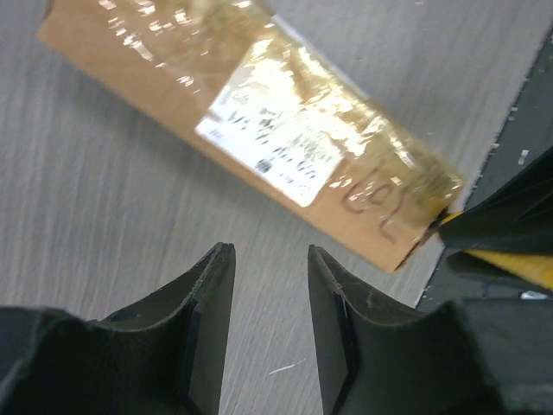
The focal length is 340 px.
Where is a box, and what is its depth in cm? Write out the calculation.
Location: (259, 130)
Opposite edges: (212, 159), (297, 34)
Apparent span = √((297 - 212)² + (159 - 34)²) = 151 px
Physical span ≈ 7.8 cm
Depth = focal length · physical span / apparent span = 340 · 7.8 / 151 = 17.6 cm
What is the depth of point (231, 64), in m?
0.170
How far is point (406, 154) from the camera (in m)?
0.196
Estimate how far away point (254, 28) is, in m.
0.167
